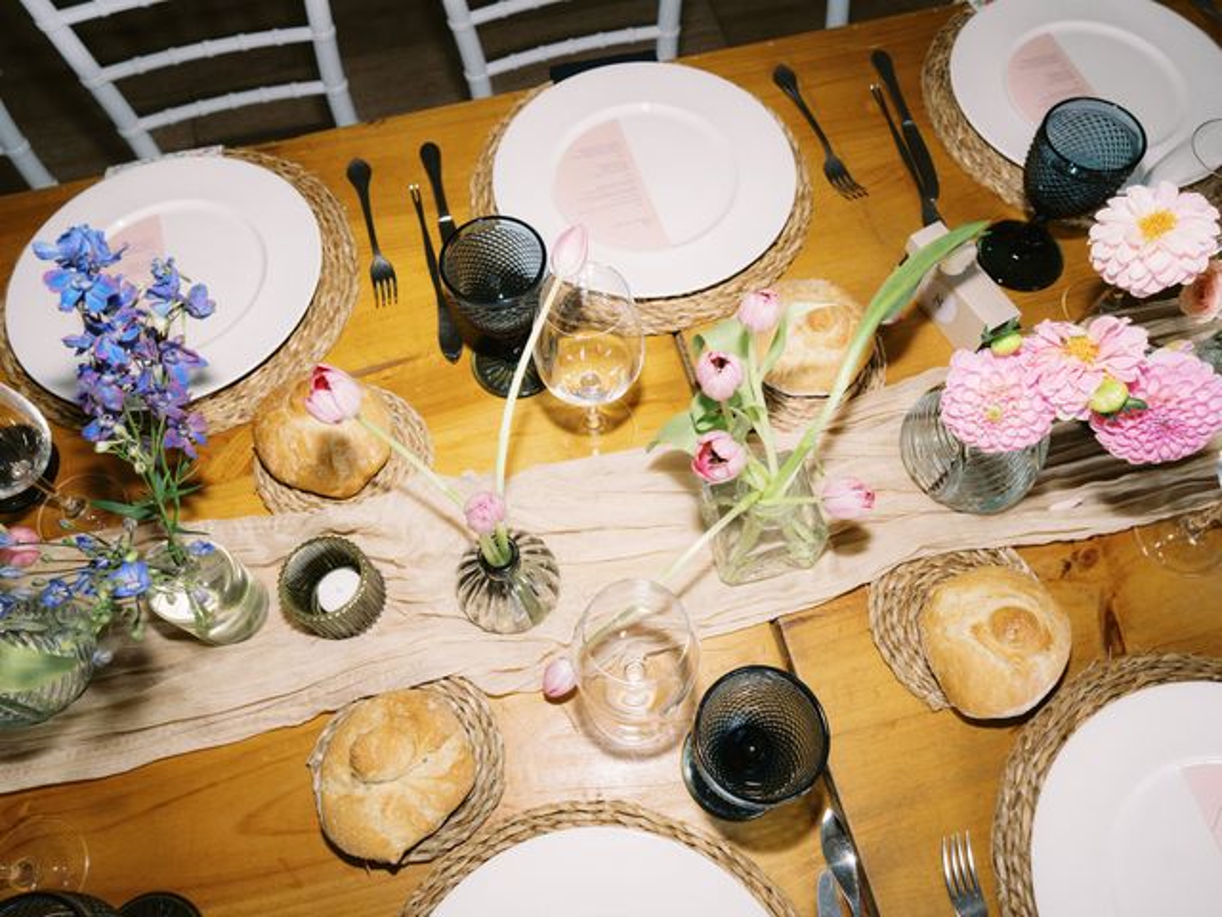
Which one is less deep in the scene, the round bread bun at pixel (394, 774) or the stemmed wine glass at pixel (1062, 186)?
The round bread bun
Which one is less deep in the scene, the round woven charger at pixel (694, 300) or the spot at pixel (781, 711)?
The spot at pixel (781, 711)
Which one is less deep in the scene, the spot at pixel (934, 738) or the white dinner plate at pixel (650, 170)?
The spot at pixel (934, 738)
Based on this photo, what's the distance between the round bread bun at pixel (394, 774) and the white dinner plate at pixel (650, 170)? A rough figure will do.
About 60 centimeters
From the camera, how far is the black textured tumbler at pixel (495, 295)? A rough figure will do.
About 110 centimeters
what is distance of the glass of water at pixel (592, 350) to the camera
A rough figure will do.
About 112 centimeters
